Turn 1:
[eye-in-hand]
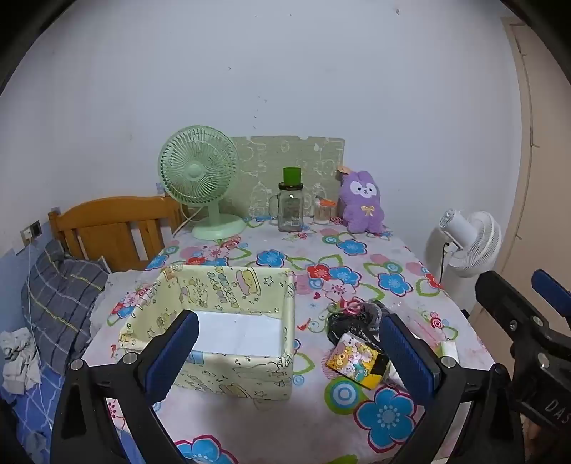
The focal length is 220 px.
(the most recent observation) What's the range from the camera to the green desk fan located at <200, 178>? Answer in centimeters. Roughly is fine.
Around 49cm
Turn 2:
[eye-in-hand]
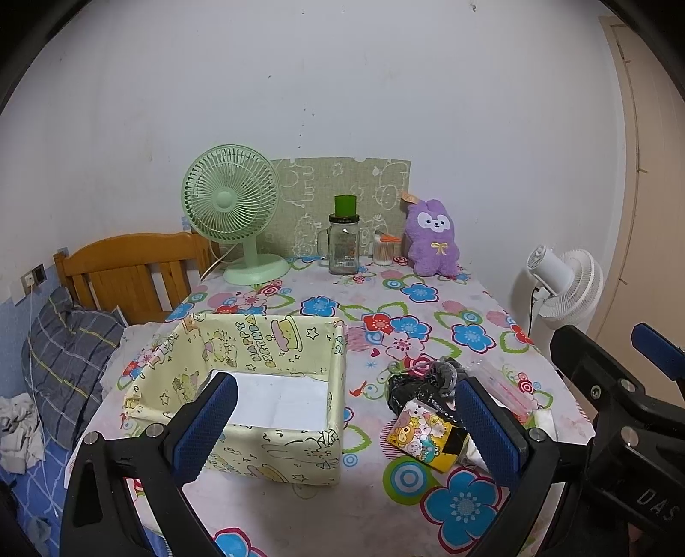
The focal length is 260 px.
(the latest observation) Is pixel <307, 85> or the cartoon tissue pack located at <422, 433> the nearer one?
The cartoon tissue pack located at <422, 433>
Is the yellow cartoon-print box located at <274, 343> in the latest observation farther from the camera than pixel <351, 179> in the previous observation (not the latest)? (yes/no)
No
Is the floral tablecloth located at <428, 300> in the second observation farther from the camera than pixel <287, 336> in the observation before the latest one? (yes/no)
Yes
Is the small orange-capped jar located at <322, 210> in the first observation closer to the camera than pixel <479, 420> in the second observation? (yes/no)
No
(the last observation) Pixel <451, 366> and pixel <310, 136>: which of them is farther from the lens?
Pixel <310, 136>
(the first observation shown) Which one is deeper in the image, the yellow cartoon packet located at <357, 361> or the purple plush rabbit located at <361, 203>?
The purple plush rabbit
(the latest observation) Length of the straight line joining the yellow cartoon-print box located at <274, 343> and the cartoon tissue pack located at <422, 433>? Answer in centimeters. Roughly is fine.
Around 19cm
